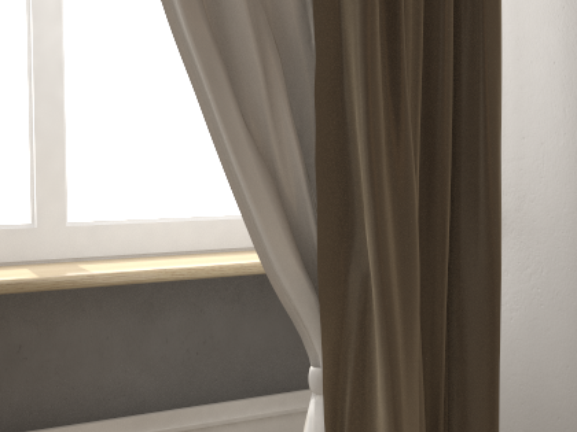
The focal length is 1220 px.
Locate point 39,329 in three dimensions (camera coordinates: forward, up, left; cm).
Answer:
(285, -27, 58)

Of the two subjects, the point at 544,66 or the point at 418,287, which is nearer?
the point at 418,287

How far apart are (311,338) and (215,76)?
0.57 m

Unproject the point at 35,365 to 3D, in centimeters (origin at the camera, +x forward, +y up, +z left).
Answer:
(285, -35, 59)

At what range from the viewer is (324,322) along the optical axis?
235 cm

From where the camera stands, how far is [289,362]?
3.29m

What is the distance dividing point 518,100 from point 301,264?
760mm

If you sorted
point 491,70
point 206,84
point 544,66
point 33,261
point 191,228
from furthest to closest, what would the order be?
point 191,228 > point 33,261 > point 544,66 > point 491,70 > point 206,84

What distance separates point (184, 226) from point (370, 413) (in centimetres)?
100

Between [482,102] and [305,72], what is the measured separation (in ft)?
1.31

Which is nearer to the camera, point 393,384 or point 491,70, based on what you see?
point 393,384

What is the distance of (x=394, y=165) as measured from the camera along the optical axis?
2.39m

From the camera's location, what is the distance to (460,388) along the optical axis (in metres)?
2.57

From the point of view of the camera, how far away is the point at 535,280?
2797 mm

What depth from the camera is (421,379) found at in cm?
253

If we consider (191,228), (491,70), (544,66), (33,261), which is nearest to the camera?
(491,70)

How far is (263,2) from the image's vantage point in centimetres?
237

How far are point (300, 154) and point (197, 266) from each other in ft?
1.88

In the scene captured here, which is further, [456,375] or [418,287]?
[456,375]

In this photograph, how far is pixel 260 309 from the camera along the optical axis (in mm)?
3234

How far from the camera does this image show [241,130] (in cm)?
230

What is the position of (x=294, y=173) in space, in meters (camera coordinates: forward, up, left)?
(2.38, 0.08, -0.01)

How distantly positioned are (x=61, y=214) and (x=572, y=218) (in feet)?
4.02
